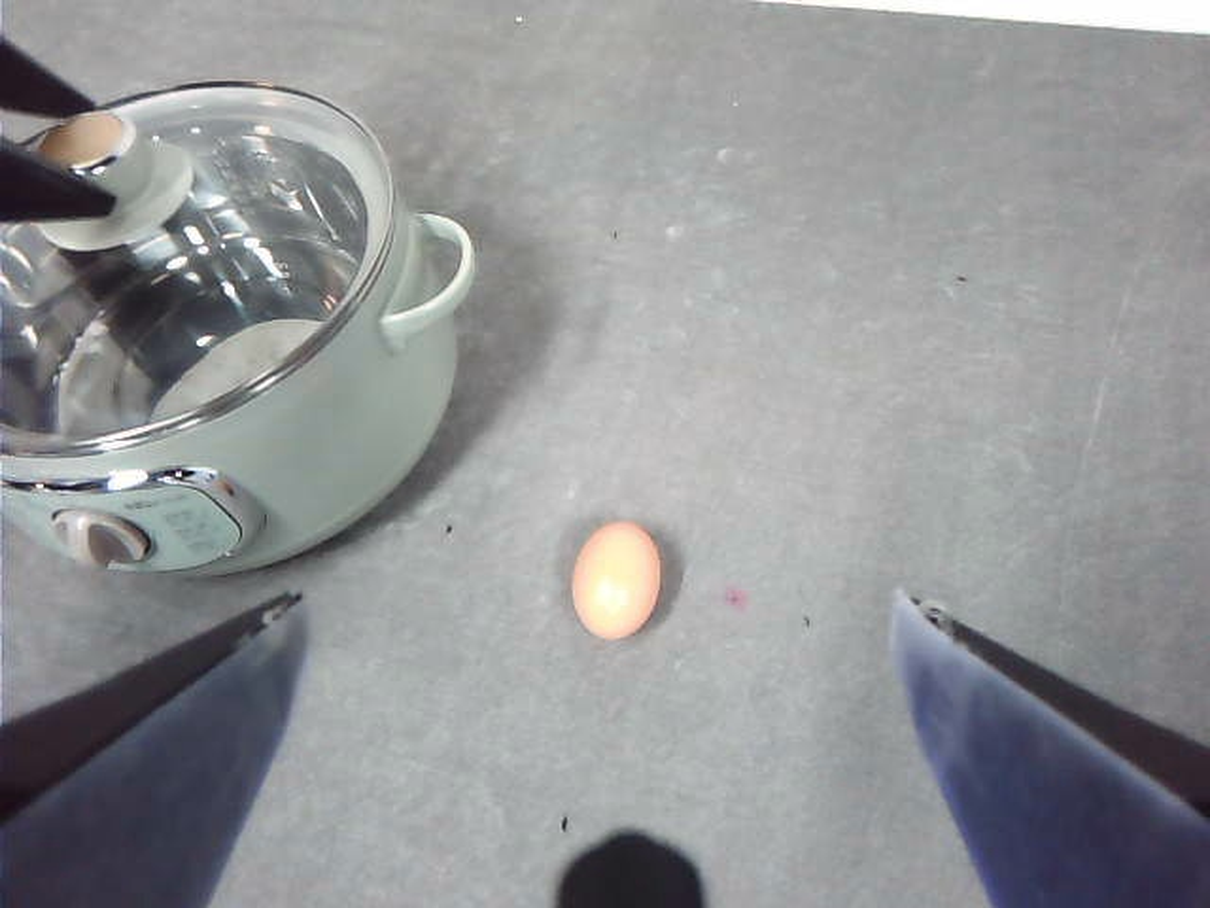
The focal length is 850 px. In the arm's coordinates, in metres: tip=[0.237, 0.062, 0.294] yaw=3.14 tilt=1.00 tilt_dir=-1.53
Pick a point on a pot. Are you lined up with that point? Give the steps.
Pot: pixel (324, 436)
Where the gripper would land if lowered straight down: (653, 900)
Offset right in the picture ~ -0.145 m
Offset up in the picture ~ 0.175 m
Picture right, in the arm's axes = (cos(yaw), sin(yaw)) = (cos(3.14), sin(3.14)) = (-1.000, 0.002)
Picture up, in the arm's axes = (-sin(yaw), cos(yaw)) = (-0.002, -1.000)
Move = offset right * picture right + offset up * picture up = -0.145 * (-1.000, 0.002) + 0.175 * (-0.002, -1.000) = (0.145, -0.175) m
Goal = tip + move = (0.237, 0.062) + (0.145, -0.175) = (0.382, -0.113) m
Length of the move = sqrt(0.145**2 + (-0.175)**2) = 0.227 m
Lined up (within 0.02 m)? 0.227 >= 0.02, so no
